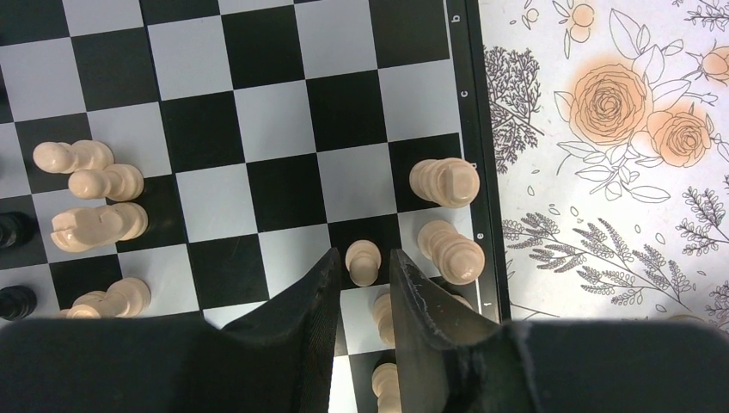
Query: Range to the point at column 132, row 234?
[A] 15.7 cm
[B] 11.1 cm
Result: A
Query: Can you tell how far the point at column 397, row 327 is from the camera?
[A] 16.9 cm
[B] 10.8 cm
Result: B
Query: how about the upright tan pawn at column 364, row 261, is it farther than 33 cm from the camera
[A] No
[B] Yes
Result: A
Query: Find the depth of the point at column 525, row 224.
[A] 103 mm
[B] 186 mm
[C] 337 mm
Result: B
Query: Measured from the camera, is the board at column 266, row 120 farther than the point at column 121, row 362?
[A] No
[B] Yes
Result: B
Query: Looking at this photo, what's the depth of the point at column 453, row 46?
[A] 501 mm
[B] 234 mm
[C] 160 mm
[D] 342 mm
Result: C
